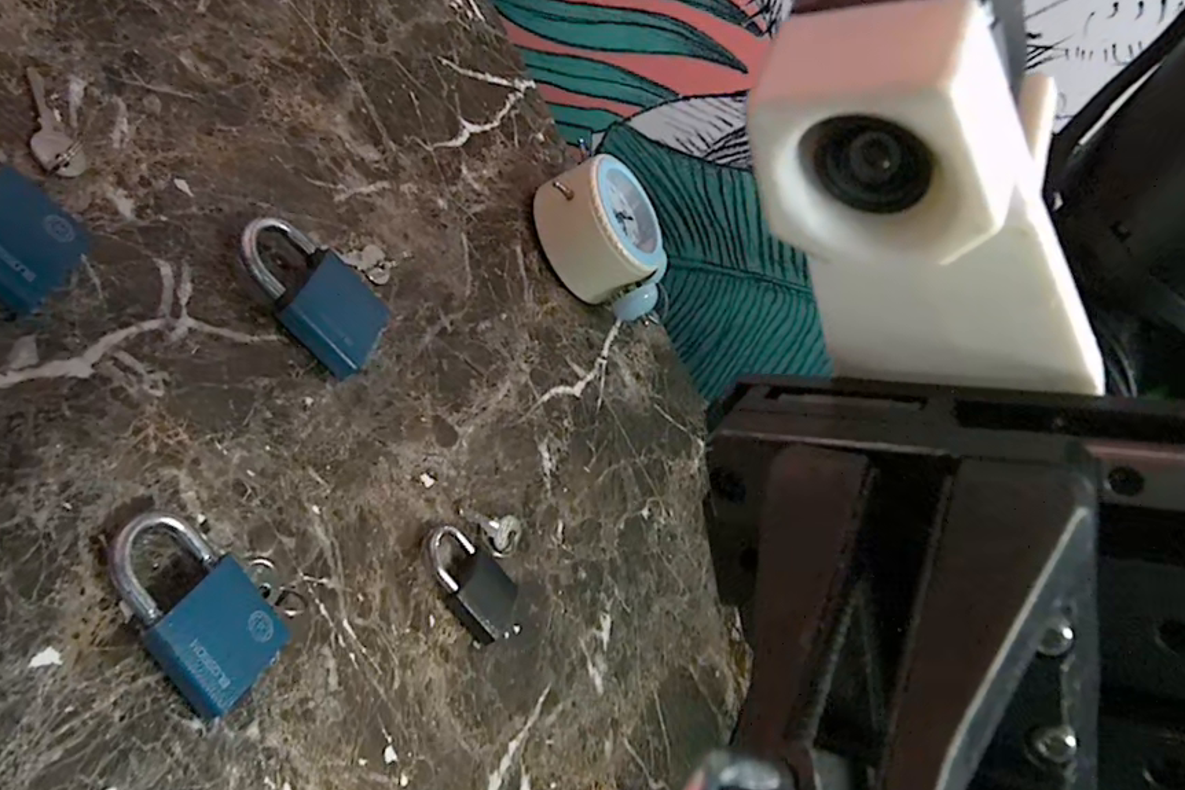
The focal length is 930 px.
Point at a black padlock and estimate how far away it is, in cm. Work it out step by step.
Location: (477, 590)
Edge pixels: (431, 530), (514, 633)
Size in pixels = √((514 - 431)² + (633 - 530)²) = 132 px
Actual size ≈ 5.8 cm
Depth = focal length · actual size / size in pixels = 930 · 5.8 / 132 = 40.9 cm
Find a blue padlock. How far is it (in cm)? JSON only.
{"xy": [331, 309], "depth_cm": 40.5}
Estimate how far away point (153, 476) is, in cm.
31.9
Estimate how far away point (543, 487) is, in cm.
50.7
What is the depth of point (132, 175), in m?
0.364
